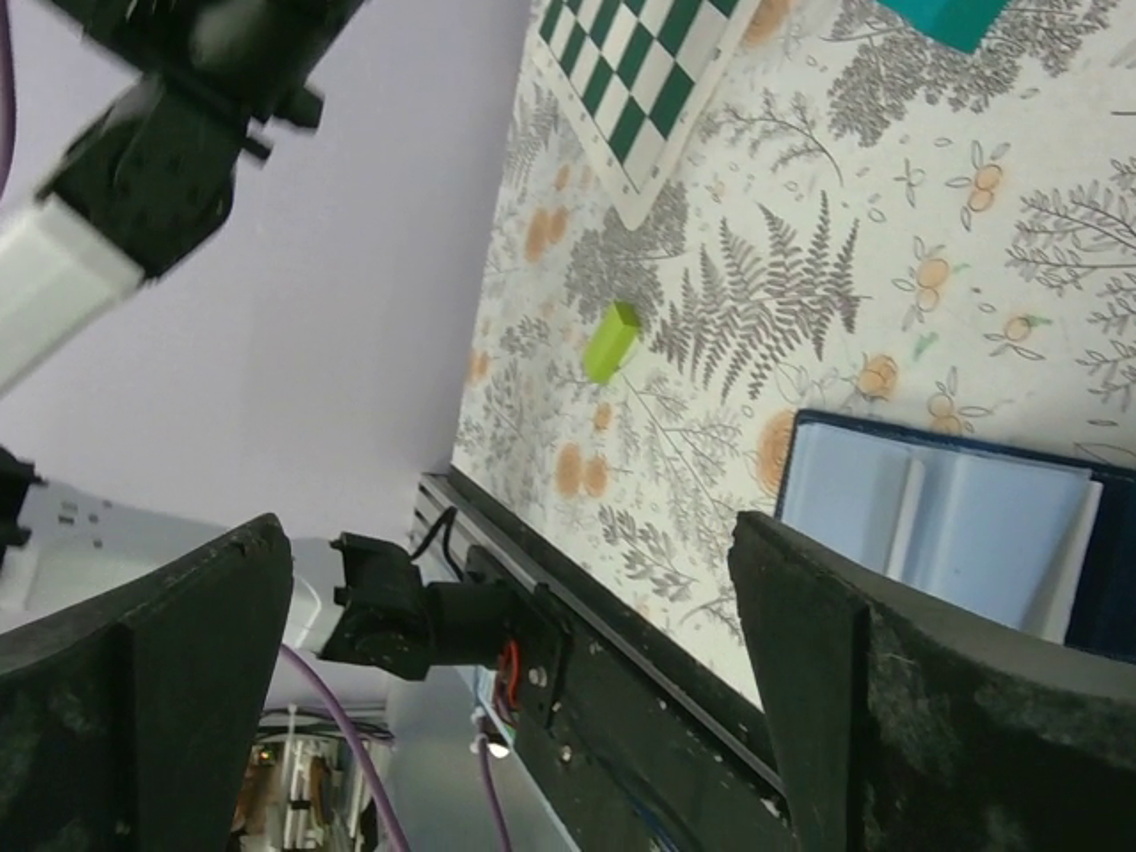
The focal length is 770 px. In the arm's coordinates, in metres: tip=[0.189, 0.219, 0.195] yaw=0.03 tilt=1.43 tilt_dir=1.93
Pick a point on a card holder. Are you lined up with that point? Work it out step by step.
Card holder: pixel (1042, 536)
Going straight down, the gripper lands at: (1047, 574)
Error right in the image ≈ -0.001 m
Error up in the image ≈ 0.011 m
Image right, in the arm's axes = (cos(yaw), sin(yaw)) = (cos(0.03), sin(0.03)) = (1.000, 0.030)
Image up, in the arm's axes = (-sin(yaw), cos(yaw)) = (-0.030, 1.000)
Move = error right * image right + error up * image up = -0.001 * (1.000, 0.030) + 0.011 * (-0.030, 1.000) = (-0.001, 0.011) m
Target = tip + move = (0.189, 0.219) + (-0.001, 0.011) = (0.188, 0.230) m
Length of the move = sqrt((-0.001)^2 + 0.011^2) = 0.011 m
Lined up (within 0.02 m)? 0.011 < 0.02, so yes
